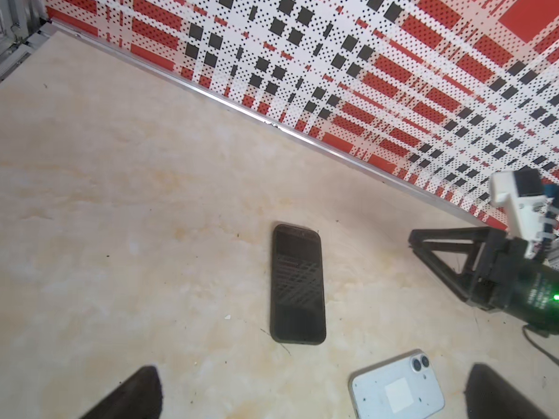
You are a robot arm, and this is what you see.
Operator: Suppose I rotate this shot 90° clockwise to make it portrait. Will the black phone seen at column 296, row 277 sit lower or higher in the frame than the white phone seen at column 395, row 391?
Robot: higher
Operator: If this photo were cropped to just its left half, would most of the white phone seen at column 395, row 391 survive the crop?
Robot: no
